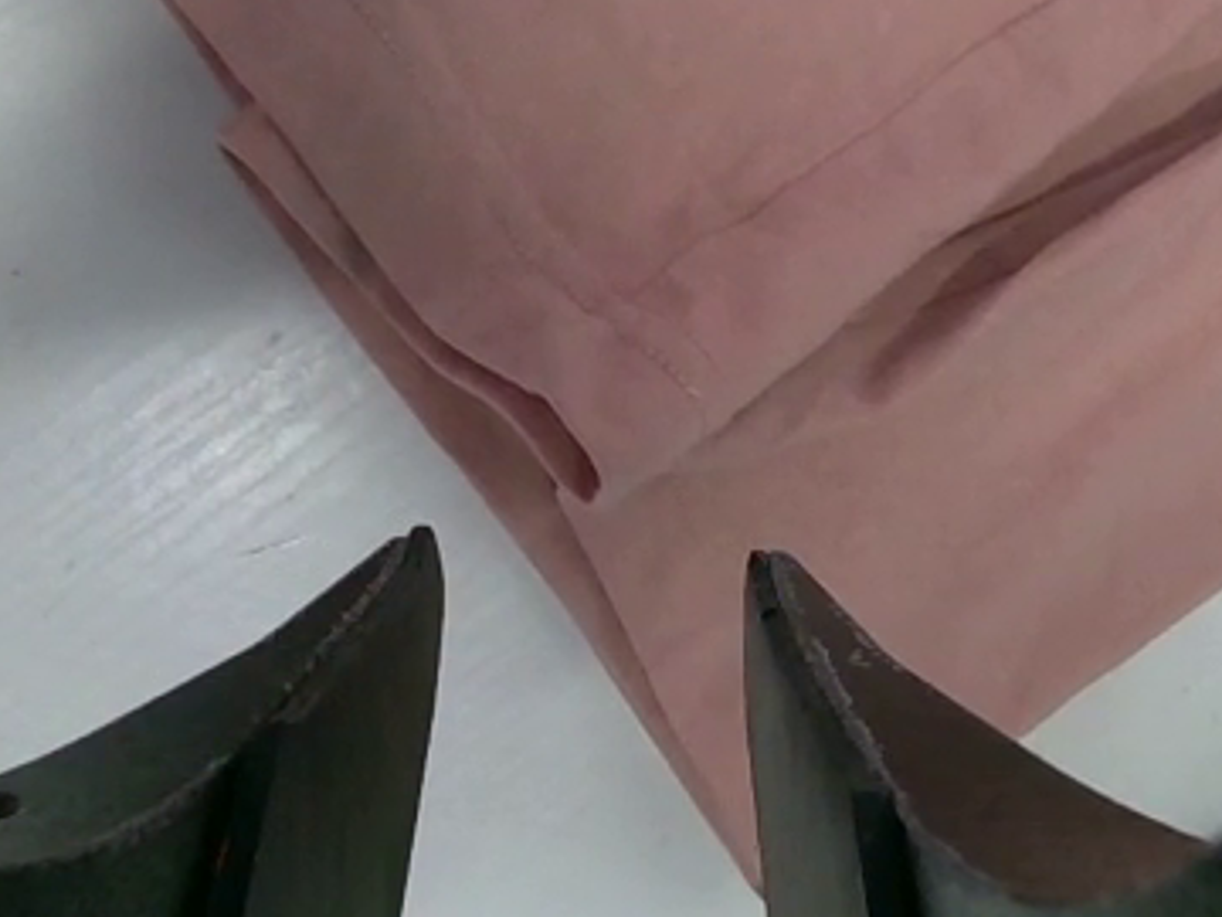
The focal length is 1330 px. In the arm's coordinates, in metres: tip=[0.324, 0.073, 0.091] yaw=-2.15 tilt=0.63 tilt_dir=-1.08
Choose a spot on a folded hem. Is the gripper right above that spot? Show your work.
Folded hem: pixel (1057, 39)
Going straight down, the gripper lands at: (477, 411)
Gap right in the picture ≈ 0.106 m
Gap up in the picture ≈ 0.053 m
Picture right, in the arm's axes = (cos(yaw), sin(yaw)) = (cos(-2.15), sin(-2.15)) = (-0.547, -0.837)
Picture up, in the arm's axes = (-sin(yaw), cos(yaw)) = (0.837, -0.547)
Move = gap right · picture right + gap up · picture up = 0.106 · (-0.547, -0.837) + 0.053 · (0.837, -0.547) = (-0.014, -0.118) m
New position = tip + move = (0.324, 0.073) + (-0.014, -0.118) = (0.310, -0.045) m
Distance to move = √((-0.014)² + (-0.118)²) = 0.119 m
Lined up (within 0.02 m)? 0.119 ≥ 0.02, so no
